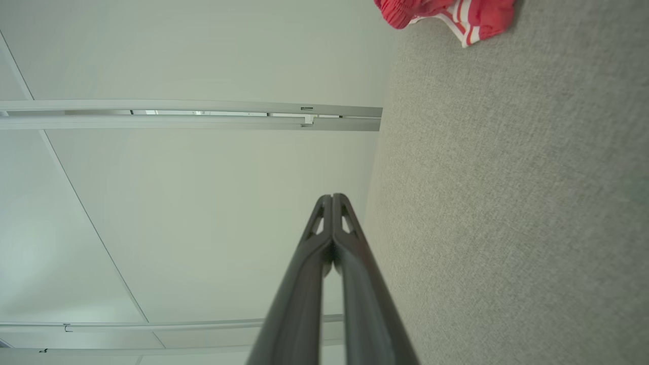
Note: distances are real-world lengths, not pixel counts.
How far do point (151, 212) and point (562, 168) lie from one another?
3.049 feet

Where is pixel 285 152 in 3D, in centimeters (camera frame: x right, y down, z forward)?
(-10.5, -8.4, 71.0)

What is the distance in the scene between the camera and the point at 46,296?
90.7 cm

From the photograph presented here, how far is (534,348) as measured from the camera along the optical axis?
14.4cm

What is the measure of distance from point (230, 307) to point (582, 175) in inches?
46.58

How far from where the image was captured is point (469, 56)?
0.663ft

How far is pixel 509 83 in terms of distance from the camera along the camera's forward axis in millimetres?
163

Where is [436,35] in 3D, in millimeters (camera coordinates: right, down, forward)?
(118, -153, 256)

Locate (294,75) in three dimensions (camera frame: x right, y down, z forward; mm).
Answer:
(-68, -260, 609)

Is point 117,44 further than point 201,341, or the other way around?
point 201,341

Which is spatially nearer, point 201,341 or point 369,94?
point 369,94

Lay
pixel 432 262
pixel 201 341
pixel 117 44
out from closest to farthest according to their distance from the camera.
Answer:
pixel 432 262 → pixel 117 44 → pixel 201 341

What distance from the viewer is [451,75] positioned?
0.227 meters

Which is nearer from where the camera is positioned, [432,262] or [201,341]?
[432,262]

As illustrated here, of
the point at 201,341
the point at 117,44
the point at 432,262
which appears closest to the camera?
the point at 432,262

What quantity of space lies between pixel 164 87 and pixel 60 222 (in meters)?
0.592

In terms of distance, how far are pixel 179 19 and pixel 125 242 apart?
2.358ft

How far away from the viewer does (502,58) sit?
16.8 cm

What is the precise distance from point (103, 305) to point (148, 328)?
8.17 inches

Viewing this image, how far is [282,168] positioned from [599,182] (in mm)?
670

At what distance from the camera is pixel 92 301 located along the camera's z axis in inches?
36.91

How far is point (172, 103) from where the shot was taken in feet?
2.024

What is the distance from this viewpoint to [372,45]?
0.586 meters
